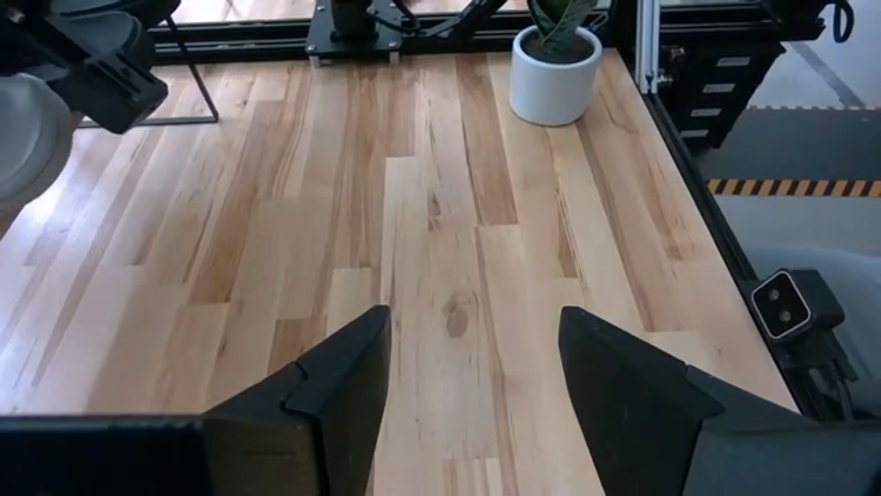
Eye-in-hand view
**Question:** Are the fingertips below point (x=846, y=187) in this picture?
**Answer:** Yes.

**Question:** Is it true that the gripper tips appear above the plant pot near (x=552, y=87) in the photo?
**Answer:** No.

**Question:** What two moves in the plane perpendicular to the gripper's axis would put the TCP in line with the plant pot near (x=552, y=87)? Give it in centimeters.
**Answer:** Right 10.6 centimeters and up 5.8 centimeters.

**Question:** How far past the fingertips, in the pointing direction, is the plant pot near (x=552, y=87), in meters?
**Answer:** 0.417 meters.

